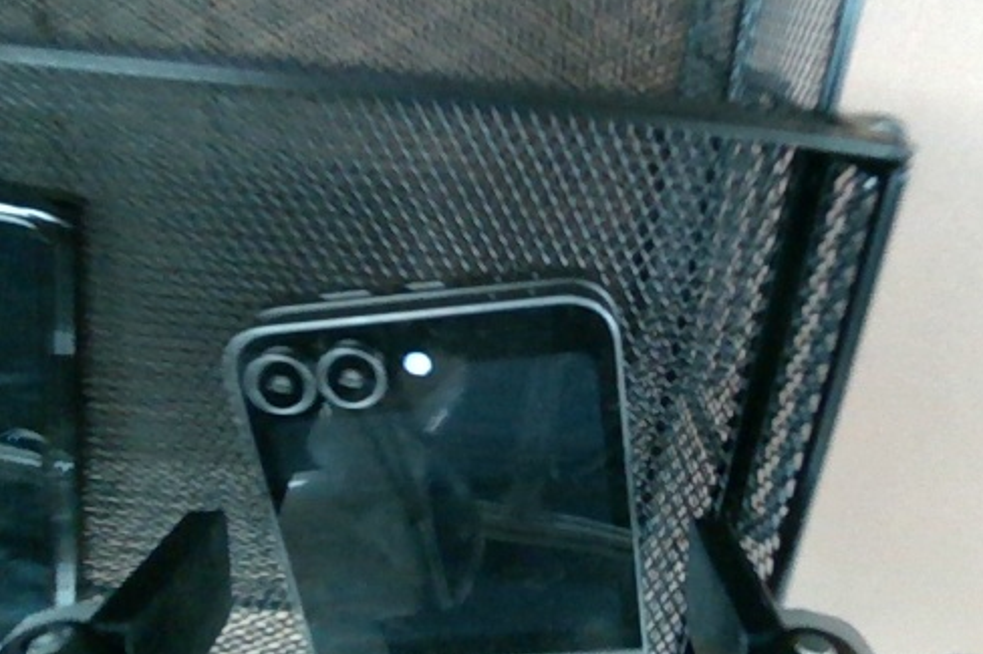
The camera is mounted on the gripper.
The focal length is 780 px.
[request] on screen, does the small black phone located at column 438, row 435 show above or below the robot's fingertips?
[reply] above
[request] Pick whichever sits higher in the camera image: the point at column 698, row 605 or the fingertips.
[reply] the fingertips
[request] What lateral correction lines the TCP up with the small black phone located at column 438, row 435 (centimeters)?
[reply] left: 0.7 cm
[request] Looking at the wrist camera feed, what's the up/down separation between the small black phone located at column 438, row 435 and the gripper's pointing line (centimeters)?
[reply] up: 1.7 cm
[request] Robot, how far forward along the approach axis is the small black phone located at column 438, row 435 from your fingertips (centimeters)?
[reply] 1.4 cm
